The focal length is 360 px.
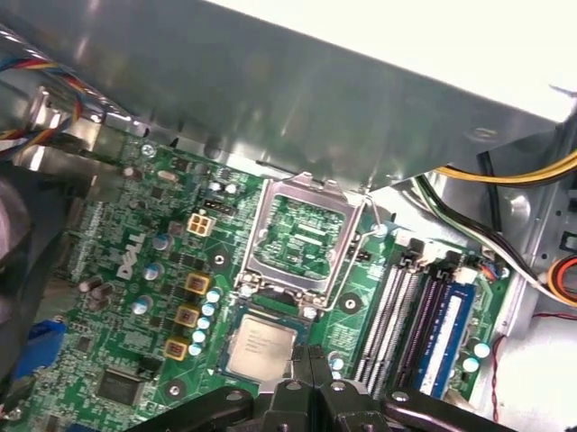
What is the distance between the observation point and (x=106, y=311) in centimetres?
19.4

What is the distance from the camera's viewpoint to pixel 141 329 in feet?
0.636

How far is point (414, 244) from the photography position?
6.98 inches

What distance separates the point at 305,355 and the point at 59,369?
145 mm

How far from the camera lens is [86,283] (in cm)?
18.2

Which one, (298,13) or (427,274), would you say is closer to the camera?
(298,13)

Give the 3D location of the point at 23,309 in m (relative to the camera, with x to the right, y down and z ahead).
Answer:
(-0.105, 0.035, 0.140)

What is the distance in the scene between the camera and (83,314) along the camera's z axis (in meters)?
0.193

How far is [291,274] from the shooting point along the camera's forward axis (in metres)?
0.187

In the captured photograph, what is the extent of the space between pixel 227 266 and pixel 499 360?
0.551 ft

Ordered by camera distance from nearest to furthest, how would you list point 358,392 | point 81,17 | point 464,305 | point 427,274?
point 81,17
point 358,392
point 464,305
point 427,274

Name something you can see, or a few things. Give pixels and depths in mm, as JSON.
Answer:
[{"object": "grey metal case wall", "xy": [297, 89], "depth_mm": 78}, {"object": "cpu", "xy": [261, 347], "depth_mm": 189}]

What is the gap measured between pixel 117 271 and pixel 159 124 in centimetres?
8.3

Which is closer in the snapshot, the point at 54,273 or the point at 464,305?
the point at 464,305

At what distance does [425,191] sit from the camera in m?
0.187

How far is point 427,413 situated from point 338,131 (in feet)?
0.263

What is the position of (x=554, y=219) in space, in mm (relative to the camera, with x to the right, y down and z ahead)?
(152, -1, 202)

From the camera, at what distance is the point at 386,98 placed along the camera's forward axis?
6.7 centimetres
